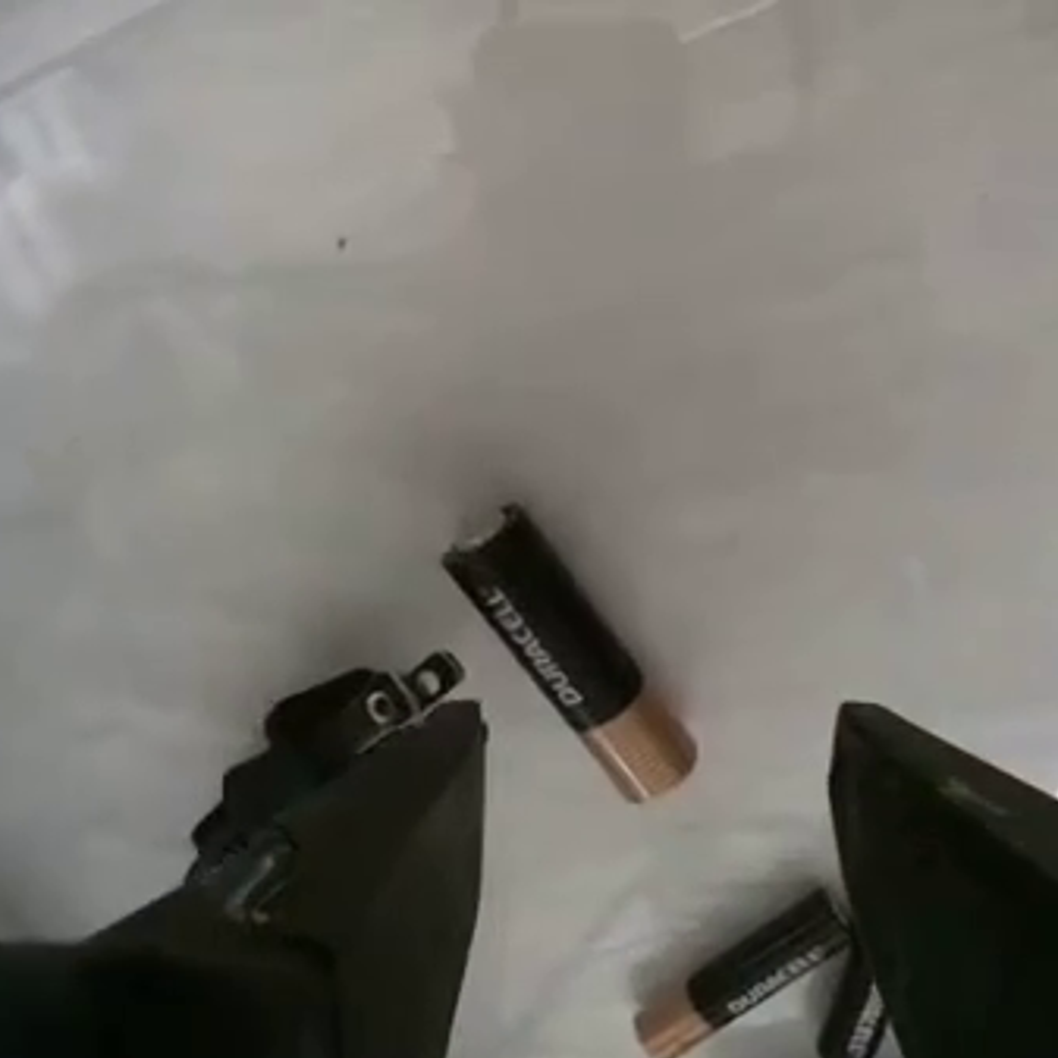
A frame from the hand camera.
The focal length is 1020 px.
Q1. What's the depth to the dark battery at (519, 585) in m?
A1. 0.15 m

